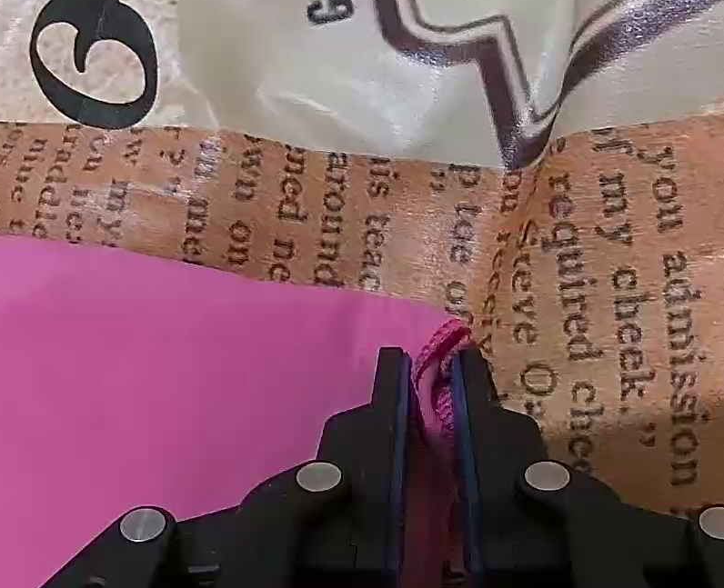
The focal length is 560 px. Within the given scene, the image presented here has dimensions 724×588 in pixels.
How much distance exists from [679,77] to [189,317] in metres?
0.105

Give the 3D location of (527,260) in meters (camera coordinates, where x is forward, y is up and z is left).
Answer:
(0.117, 0.007, -0.036)

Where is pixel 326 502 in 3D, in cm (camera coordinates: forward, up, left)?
(7.4, -2.9, 0.5)

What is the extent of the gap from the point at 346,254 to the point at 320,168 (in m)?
0.022

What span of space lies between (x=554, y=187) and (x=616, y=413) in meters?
0.049

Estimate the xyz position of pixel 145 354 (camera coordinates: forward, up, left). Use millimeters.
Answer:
(93, -11, 38)

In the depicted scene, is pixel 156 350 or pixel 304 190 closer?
pixel 156 350

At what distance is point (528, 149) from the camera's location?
12.8 cm

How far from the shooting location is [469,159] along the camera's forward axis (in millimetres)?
133

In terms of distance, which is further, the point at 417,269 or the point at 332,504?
the point at 417,269

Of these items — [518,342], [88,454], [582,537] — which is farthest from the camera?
[518,342]

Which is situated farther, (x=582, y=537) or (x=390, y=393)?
(x=390, y=393)

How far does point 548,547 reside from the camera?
0.219ft

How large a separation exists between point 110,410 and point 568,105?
108mm

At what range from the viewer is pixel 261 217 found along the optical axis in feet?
0.446

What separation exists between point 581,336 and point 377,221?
0.189 feet

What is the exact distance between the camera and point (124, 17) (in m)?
0.138

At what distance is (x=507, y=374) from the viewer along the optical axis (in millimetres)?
120

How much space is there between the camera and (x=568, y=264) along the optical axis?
0.110 m

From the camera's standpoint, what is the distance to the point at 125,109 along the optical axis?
136 millimetres

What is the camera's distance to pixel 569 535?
0.064 m

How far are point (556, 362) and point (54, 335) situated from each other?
10.0 cm

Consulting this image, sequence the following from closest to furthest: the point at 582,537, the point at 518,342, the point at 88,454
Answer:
1. the point at 582,537
2. the point at 88,454
3. the point at 518,342
